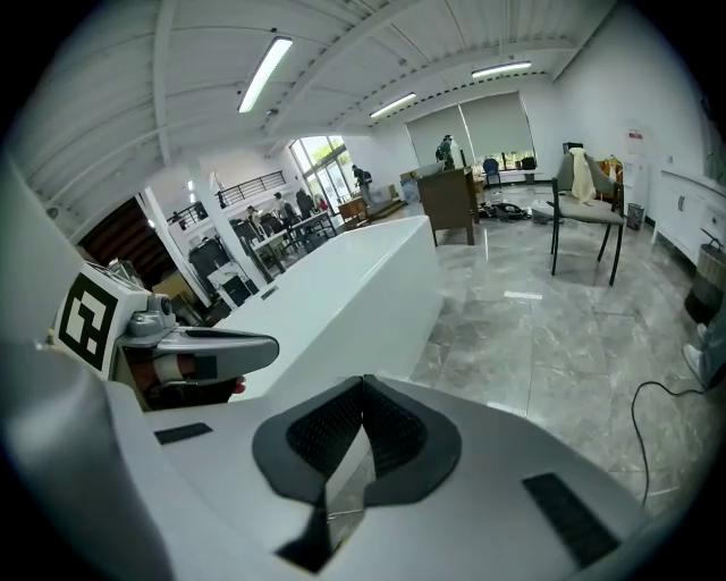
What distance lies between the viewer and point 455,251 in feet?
5.08

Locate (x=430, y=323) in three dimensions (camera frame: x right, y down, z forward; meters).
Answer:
(0.362, 0.168, 0.890)

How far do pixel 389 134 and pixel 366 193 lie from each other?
203.5 cm

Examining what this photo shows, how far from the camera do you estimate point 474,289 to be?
40.78 inches

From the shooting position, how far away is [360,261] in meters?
1.21

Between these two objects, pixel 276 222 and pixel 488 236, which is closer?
pixel 488 236

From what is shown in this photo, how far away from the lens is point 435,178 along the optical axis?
133.3cm

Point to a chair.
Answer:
(584, 216)

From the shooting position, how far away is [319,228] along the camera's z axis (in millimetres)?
3767

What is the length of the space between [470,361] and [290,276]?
1.03 m

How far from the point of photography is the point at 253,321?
771 millimetres

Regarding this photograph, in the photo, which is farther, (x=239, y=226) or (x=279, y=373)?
(x=239, y=226)

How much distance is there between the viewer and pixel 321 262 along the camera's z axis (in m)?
1.09

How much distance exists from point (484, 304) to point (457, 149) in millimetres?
1373

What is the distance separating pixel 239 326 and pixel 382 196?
234.76 inches

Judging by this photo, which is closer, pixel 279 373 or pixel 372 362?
pixel 279 373

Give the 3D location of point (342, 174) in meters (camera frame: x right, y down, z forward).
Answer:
(-0.807, -4.431, 5.633)

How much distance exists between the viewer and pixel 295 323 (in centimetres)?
91.4
